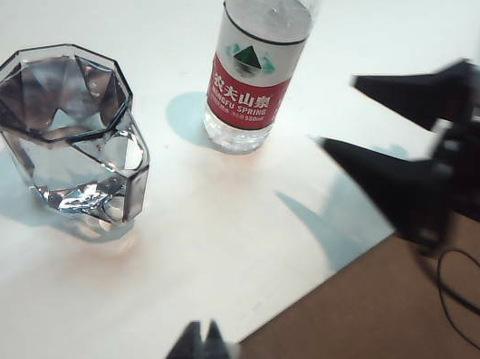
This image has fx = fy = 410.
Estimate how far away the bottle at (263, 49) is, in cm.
28.9
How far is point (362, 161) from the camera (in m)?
0.277
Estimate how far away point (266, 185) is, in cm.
36.2
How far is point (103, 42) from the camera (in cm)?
41.9
